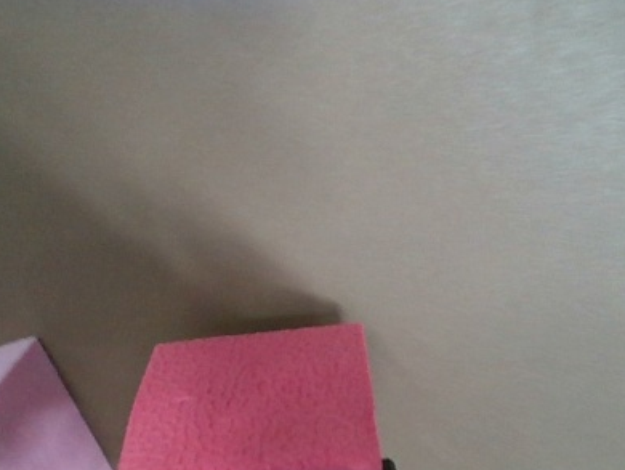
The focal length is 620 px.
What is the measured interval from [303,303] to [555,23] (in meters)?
0.103

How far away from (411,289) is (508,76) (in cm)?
6.6

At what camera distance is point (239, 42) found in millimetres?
162

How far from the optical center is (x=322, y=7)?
160mm

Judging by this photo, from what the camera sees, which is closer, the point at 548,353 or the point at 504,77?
the point at 504,77

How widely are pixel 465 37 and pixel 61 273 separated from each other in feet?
0.430

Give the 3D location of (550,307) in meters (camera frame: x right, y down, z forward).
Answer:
(0.073, 0.022, 0.189)

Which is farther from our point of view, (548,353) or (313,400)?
(548,353)

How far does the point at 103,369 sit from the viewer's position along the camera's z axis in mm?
193

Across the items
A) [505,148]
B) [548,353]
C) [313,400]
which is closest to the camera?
[313,400]

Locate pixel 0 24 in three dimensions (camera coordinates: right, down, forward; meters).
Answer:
(-0.080, -0.054, 0.159)

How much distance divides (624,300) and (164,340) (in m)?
0.142

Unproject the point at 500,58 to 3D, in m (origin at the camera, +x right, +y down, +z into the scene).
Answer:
(0.049, -0.046, 0.165)

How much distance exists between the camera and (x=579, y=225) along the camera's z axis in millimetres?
181

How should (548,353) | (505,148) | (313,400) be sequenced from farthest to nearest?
(548,353)
(505,148)
(313,400)

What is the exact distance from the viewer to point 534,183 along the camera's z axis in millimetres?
176

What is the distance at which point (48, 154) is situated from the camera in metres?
0.170

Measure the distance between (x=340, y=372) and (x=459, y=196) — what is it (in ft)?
0.197

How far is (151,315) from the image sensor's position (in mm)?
187

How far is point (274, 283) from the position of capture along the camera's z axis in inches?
7.26

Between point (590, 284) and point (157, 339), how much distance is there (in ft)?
0.435

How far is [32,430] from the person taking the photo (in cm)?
16.9

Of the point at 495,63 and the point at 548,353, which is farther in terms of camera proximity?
the point at 548,353
